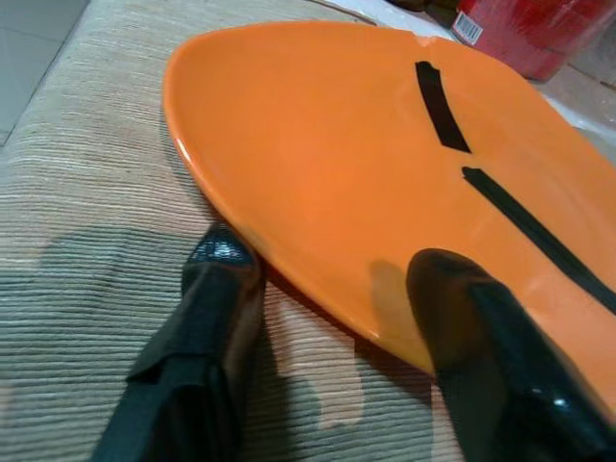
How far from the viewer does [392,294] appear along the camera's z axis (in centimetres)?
11.0

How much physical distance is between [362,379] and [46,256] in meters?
0.081

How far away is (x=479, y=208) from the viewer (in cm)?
16.2

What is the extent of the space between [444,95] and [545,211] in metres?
0.090

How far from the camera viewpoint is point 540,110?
0.242 meters

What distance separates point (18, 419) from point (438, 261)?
0.295 ft

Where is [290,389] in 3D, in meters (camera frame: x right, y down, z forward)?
(-0.005, 0.037, 0.090)

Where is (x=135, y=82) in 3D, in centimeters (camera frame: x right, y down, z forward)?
(-6.5, -5.6, 14.4)

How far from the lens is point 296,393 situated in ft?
0.295

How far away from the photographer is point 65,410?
0.072 meters

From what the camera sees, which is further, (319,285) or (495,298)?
(319,285)

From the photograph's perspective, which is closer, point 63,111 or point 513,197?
point 63,111

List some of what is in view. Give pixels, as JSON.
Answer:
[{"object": "plate", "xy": [337, 163]}]

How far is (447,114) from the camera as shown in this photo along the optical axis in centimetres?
21.2

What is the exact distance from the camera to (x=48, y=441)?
0.069 meters

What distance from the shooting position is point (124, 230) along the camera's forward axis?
0.332ft

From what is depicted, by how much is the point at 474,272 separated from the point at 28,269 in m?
0.100

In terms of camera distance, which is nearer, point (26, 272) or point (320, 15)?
point (26, 272)
